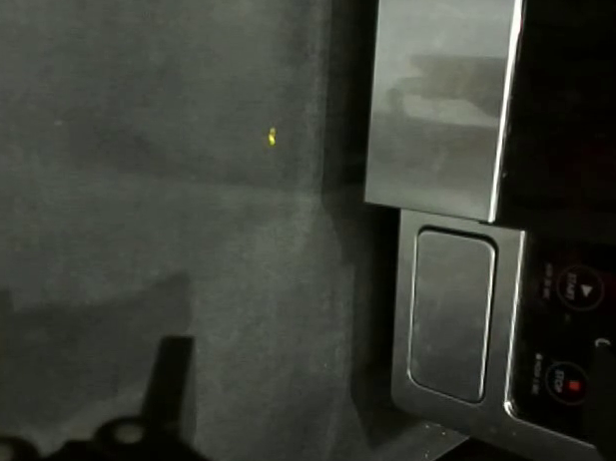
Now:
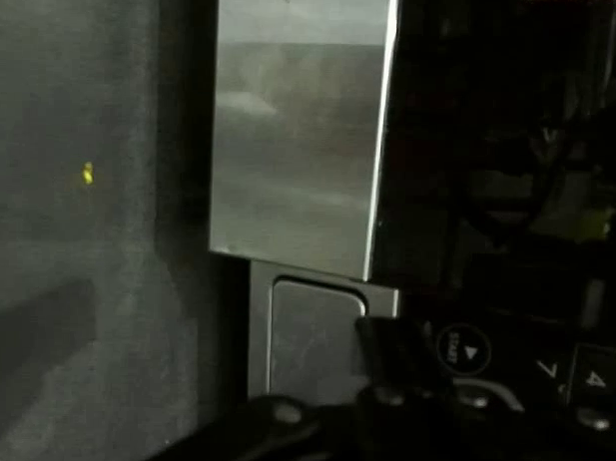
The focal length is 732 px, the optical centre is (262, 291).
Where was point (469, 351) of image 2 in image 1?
[585, 289]
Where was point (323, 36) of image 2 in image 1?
[461, 23]
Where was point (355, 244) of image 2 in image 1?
[483, 190]
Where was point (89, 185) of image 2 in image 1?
[272, 145]
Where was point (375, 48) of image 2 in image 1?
[503, 33]
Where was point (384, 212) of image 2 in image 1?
[509, 165]
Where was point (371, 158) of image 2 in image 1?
[498, 120]
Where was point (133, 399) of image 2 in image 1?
[299, 322]
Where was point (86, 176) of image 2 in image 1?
[270, 138]
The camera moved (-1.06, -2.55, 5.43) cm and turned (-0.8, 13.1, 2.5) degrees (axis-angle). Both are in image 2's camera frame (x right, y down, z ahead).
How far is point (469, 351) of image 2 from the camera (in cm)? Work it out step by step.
Same point in image 1: (585, 289)
Lens distortion: small
Without the rotation = (585, 289) rotated by (0.8, -13.1, -2.5) degrees = (400, 270)
Shift in y = 270 - 351 = -81 px
Pixels from centre = 270 - 291 = -21 px
Depth = (focal length * move down - pixels from centre * move ahead) / shift = (732 * (-2.55) - (-21) * 5.43) / (-81) = (-1866.6 - (-114.03)) / (-81) = -1752.57 / (-81) = 21.6 cm
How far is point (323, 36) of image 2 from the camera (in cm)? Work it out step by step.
Same point in image 1: (461, 23)
Lens distortion: small
Without the rotation = (461, 23) rotated by (0.8, -13.1, -2.5) degrees = (278, 16)
Shift in x = 278 - 323 = -45 px
Pixels from centre = 278 - 262 = 16 px
Depth = (focal length * move right - pixels from centre * move ahead) / shift = (732 * (-1.06) - 16 * 5.43) / (-45) = (-775.92 - 86.88) / (-45) = -862.8 / (-45) = 19.2 cm
